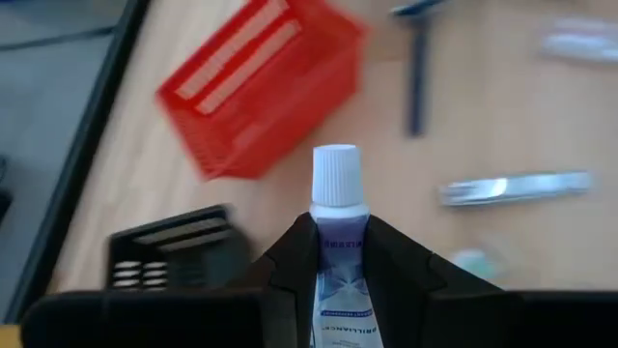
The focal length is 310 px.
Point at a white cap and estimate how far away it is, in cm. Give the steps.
Pixel: (338, 180)
Edges: (337, 144), (337, 206)
Size in pixels = 206 - 144 = 62 px
Real size ≈ 2.0 cm
Distance from the camera = focal length × real size / size in pixels = 310 × 2.0 / 62 = 10.0 cm
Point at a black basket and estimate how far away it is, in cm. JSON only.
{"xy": [185, 251], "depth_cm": 25.9}
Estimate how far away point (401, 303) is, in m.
0.07
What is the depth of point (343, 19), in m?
0.22
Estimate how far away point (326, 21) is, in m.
0.24
